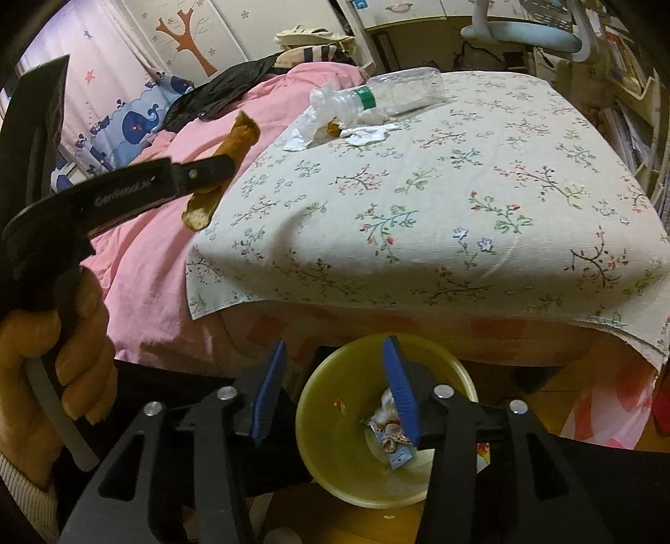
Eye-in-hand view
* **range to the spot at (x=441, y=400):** 71mm
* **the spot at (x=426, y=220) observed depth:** 161mm
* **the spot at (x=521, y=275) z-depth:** 130mm
